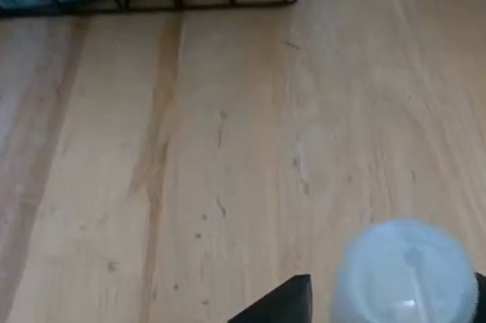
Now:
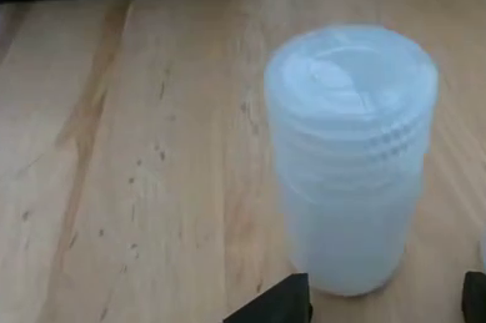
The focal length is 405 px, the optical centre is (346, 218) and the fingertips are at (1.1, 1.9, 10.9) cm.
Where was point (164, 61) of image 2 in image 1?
[219, 103]
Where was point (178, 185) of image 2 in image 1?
[238, 243]
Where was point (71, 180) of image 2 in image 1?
[146, 231]
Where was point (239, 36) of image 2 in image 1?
[289, 76]
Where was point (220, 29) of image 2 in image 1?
[271, 66]
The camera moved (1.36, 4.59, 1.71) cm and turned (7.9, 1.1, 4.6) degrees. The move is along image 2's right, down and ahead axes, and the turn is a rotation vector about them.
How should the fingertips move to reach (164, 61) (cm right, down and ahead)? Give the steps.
Match in image 1: (219, 103)
Lens distortion: small
Without the rotation = (219, 103) rotated by (-7.9, -1.1, -4.6) degrees = (208, 171)
Shift in y = 171 - 61 = 110 px
Pixels from centre = 171 - 218 = -47 px
Depth = (focal length · move down - pixels from centre · move ahead) / shift = (405 · 4.59 - (-47) · 1.71) / 110 = (1858.95 - (-80.37)) / 110 = 1939.32 / 110 = 17.6 cm
Right of the camera = (x - centre x) · depth / focal length = (164 - 346) · 17.6 / 405 = -7.9 cm
Down from the camera = (y - centre y) · depth / focal length = (61 - 218) · 17.6 / 405 = -6.8 cm
From the fingertips = (right, down, depth) - fingertips = (-7.9, -6.8, 17.6) - (1.1, 1.9, 10.9) = (-9.0, -8.7, 6.7) cm
Between the fingers? no
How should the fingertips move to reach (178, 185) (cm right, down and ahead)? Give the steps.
Match in image 1: (238, 243)
Lens distortion: small
Without the rotation = (238, 243) rotated by (-7.9, -1.1, -4.6) degrees = (232, 309)
Shift in y = 309 - 185 = 124 px
Pixels from centre = 309 - 218 = 91 px
Depth = (focal length · move down - pixels from centre · move ahead) / shift = (405 · 4.59 - 91 · 1.71) / 124 = (1858.95 - 155.61) / 124 = 1703.34 / 124 = 13.7 cm
Right of the camera = (x - centre x) · depth / focal length = (178 - 346) · 13.7 / 405 = -5.7 cm
Down from the camera = (y - centre y) · depth / focal length = (185 - 218) · 13.7 / 405 = -1.1 cm
From the fingertips = (right, down, depth) - fingertips = (-5.7, -1.1, 13.7) - (1.1, 1.9, 10.9) = (-6.8, -3.0, 2.8) cm
Between the fingers? no
